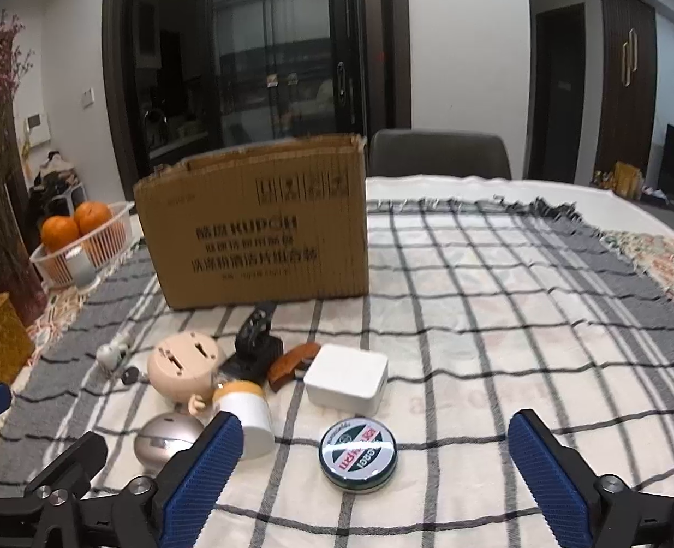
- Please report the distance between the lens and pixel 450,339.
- Close to 11.0 inches.
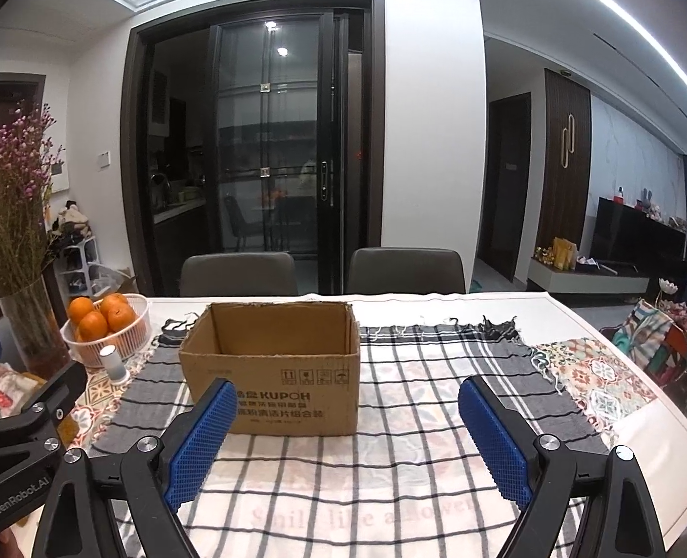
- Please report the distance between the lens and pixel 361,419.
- Close to 16.8 inches.
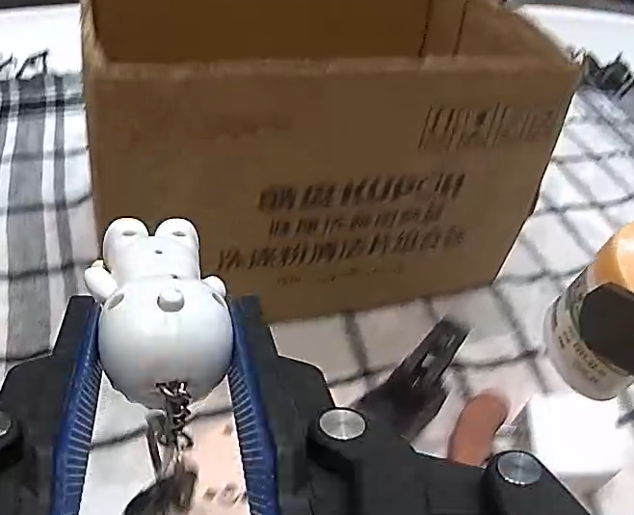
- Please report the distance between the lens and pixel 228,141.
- Close to 8.7 inches.
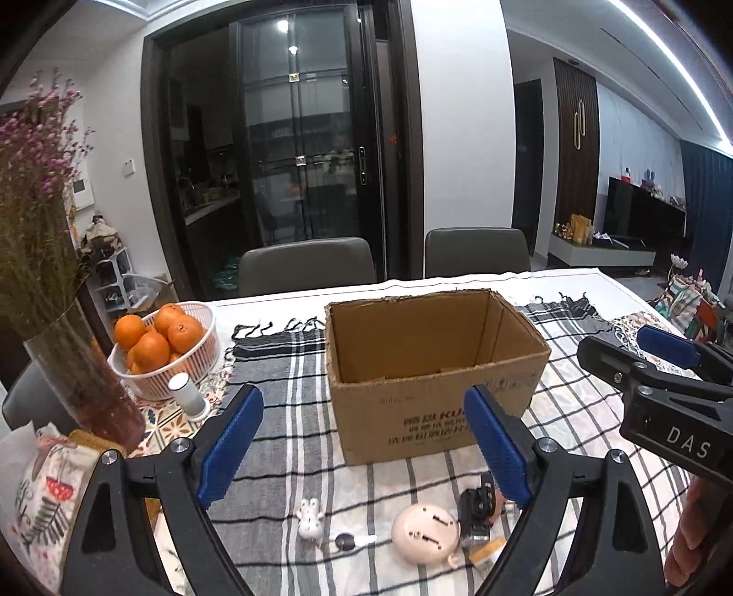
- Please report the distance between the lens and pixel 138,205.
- Close to 47.6 inches.
